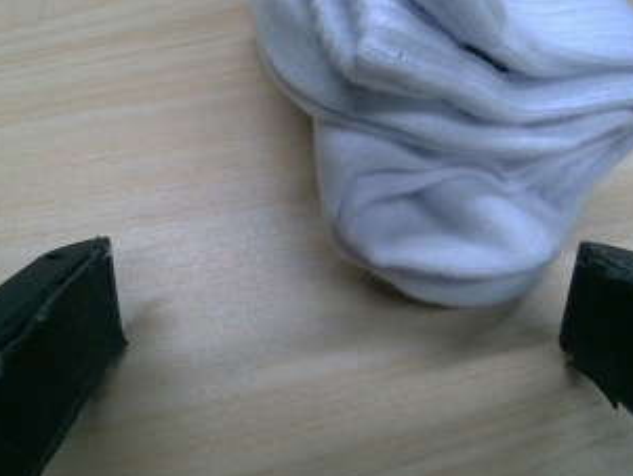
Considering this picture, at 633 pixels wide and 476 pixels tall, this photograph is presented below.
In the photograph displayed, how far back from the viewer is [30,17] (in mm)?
138

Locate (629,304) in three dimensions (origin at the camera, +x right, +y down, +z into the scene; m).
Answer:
(0.048, 0.010, 0.071)

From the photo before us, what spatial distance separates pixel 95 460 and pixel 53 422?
0.083 ft

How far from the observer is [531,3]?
8.2 cm

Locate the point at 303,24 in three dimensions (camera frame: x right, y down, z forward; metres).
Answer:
(-0.002, -0.036, 0.077)

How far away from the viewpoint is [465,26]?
0.071 m

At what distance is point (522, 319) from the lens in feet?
0.327

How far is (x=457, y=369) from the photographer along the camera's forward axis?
94 millimetres

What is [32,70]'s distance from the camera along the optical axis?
128mm

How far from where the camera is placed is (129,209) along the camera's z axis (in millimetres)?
108

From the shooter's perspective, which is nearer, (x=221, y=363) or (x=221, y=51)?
(x=221, y=363)

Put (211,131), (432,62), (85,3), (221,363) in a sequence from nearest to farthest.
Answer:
(432,62)
(221,363)
(211,131)
(85,3)

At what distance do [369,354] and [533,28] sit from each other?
0.067 meters

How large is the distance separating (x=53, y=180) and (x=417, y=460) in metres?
0.105

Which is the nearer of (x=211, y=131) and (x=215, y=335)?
(x=215, y=335)

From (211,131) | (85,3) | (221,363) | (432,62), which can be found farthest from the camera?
(85,3)

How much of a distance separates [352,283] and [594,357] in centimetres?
4.7

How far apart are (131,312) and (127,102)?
0.061 metres

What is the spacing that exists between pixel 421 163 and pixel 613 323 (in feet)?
0.132

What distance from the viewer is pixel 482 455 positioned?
3.43 inches

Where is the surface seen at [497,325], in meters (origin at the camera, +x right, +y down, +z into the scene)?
(0.038, 0.019, 0.099)

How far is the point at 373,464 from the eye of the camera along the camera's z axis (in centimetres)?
8.6
